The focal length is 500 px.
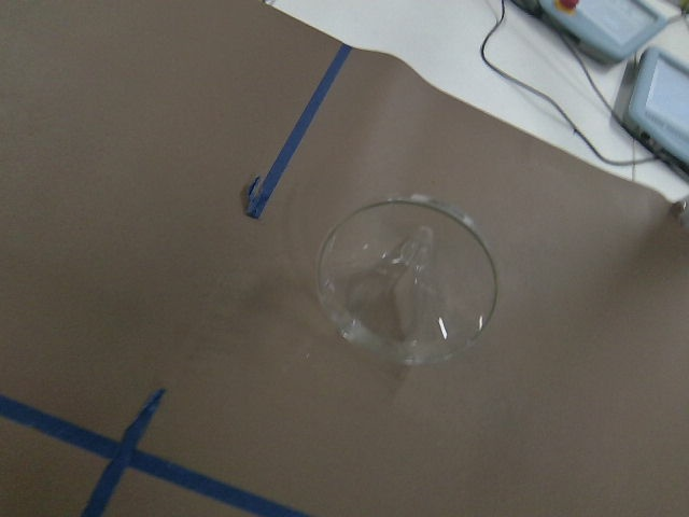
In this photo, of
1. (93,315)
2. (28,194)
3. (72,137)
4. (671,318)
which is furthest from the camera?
(671,318)

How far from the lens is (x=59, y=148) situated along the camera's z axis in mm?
365

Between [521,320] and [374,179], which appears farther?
[374,179]

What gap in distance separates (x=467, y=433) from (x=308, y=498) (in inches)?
4.42

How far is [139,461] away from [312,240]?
181mm

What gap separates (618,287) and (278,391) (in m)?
0.279

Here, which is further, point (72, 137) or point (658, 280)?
point (658, 280)

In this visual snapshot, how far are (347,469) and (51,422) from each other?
7.06 inches

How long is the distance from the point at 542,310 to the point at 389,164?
165mm

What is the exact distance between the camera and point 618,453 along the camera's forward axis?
345mm

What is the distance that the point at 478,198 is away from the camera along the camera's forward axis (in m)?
0.410

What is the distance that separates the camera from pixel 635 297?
1.303 feet

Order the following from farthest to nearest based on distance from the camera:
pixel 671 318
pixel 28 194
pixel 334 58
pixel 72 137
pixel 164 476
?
pixel 334 58
pixel 671 318
pixel 72 137
pixel 28 194
pixel 164 476

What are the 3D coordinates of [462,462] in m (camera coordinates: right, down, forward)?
(0.076, 0.131, 0.326)

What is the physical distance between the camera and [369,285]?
1.195 feet

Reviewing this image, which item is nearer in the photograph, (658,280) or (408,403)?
(408,403)

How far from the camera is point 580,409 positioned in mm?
353

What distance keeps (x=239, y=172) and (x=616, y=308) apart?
310 millimetres

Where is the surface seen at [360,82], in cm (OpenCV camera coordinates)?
(1.3, -15.6, 43.7)

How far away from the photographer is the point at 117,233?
347mm

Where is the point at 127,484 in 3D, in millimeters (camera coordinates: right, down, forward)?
(-126, 129, 290)

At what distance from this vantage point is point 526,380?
35.5 cm

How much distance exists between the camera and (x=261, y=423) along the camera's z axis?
315 millimetres
